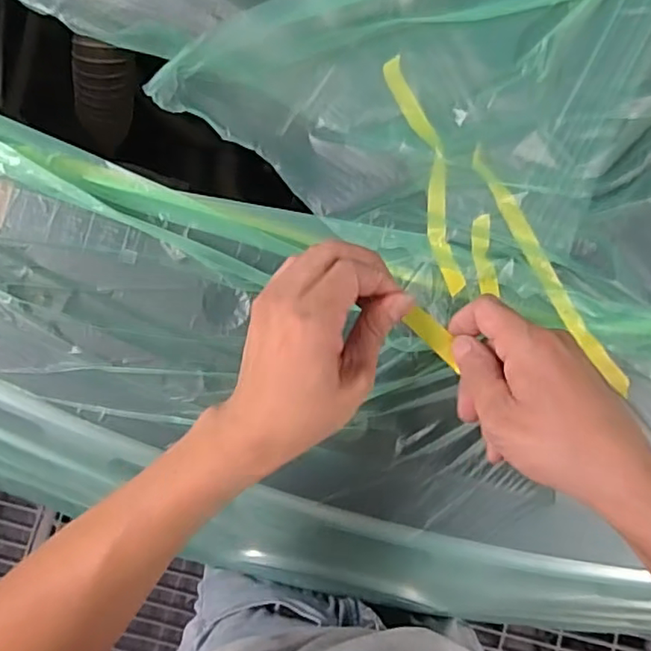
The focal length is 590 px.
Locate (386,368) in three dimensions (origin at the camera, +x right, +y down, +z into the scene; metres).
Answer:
(0.051, 0.036, 0.495)

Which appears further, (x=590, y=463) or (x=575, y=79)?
(x=575, y=79)

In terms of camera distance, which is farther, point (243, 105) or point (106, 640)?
point (243, 105)

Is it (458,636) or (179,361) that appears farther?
(458,636)

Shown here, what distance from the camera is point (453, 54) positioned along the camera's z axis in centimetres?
47.5

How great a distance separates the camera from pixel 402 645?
17.65 inches

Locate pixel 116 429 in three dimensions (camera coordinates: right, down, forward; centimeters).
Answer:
(-16.7, 8.3, 47.1)

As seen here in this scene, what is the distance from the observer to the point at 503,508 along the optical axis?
19.43 inches

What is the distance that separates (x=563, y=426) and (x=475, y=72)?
1.005 ft

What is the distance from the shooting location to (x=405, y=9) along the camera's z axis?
0.47m

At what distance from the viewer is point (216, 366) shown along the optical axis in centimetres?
46.4

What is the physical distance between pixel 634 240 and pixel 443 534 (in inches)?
11.46

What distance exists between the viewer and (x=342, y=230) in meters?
0.48

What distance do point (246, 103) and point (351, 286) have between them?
8.53 inches

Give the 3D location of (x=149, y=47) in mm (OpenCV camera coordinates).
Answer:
(-144, -227, 481)

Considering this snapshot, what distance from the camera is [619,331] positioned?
50.1 centimetres

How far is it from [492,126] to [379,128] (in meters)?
0.09

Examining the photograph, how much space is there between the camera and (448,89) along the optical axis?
47.5 centimetres

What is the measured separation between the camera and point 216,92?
45.3 centimetres

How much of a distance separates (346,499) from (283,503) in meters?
0.06

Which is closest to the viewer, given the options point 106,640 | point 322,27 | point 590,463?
point 590,463

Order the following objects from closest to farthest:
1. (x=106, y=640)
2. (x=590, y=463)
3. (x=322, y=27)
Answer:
(x=590, y=463) < (x=106, y=640) < (x=322, y=27)

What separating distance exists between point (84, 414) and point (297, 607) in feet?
1.07
